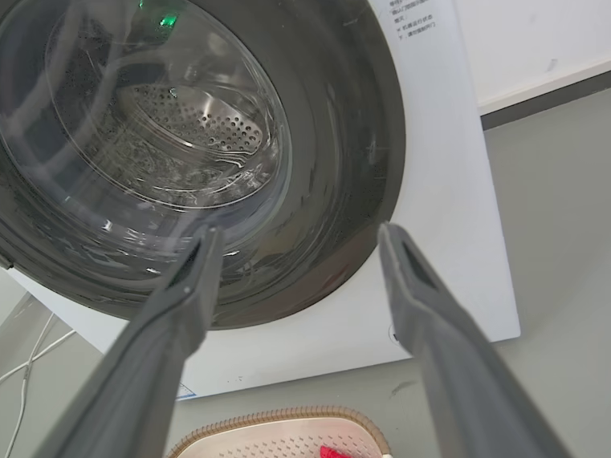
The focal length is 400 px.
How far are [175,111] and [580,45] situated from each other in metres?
0.937

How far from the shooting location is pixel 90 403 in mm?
69

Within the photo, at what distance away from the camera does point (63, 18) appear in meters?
0.335

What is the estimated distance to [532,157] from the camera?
88.7 centimetres

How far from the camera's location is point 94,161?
1.525 feet

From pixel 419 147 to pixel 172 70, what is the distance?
256mm

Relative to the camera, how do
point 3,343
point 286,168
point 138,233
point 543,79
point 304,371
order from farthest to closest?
1. point 3,343
2. point 543,79
3. point 304,371
4. point 138,233
5. point 286,168

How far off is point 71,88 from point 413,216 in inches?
15.37

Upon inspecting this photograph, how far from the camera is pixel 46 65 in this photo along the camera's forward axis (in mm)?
375

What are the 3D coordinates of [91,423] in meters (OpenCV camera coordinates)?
(-0.036, 0.033, 0.066)

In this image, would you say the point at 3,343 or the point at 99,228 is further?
the point at 3,343

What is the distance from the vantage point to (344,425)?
1.567ft

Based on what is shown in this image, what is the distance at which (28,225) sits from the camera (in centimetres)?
45.0

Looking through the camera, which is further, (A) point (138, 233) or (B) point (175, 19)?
(A) point (138, 233)

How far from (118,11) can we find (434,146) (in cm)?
31.4

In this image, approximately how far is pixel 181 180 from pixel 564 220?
676 mm

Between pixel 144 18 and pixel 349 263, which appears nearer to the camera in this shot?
pixel 144 18

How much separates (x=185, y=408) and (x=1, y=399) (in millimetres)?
701

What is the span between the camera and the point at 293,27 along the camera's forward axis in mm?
292

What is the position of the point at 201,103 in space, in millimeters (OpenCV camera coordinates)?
(-111, -135, 413)

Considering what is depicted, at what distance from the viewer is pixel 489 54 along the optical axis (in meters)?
0.913

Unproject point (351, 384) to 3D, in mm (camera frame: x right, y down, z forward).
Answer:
(74, 256, 668)

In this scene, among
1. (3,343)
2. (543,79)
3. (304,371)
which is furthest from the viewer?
(3,343)
